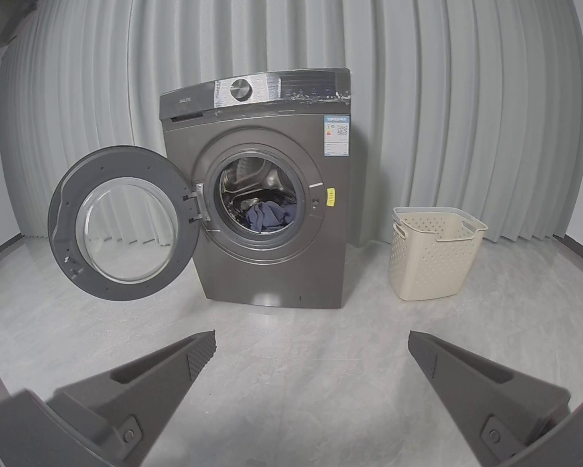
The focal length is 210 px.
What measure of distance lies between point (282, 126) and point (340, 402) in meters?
0.80

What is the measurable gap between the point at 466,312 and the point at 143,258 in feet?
6.14

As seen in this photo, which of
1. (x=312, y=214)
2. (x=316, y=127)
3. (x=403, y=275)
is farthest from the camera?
(x=403, y=275)

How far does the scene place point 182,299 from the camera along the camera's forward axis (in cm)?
92.2

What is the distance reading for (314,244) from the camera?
0.68 metres

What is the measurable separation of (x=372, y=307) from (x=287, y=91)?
2.767ft

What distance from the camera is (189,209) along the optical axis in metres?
0.63

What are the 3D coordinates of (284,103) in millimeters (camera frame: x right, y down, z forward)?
(-24, -345, 500)

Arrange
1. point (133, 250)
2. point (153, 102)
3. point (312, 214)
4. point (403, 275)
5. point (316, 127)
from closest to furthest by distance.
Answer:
point (316, 127) < point (312, 214) < point (403, 275) < point (153, 102) < point (133, 250)

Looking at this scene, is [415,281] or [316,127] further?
[415,281]

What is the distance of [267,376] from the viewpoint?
587 mm

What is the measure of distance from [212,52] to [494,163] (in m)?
1.75

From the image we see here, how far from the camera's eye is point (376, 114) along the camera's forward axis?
3.037ft

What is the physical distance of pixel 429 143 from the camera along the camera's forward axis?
37.23 inches

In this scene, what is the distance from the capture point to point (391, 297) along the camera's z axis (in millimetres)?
849

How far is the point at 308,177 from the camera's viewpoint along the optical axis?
595 mm

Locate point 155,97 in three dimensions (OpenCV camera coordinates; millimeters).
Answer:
(-798, -772, 951)

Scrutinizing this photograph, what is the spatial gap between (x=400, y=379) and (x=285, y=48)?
1434 mm

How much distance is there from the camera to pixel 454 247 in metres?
0.67

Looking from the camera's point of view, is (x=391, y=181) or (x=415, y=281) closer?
(x=415, y=281)

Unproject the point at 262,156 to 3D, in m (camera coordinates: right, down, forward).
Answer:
(-0.086, -0.221, 0.579)

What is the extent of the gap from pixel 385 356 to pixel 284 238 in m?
0.53

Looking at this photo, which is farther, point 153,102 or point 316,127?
point 153,102
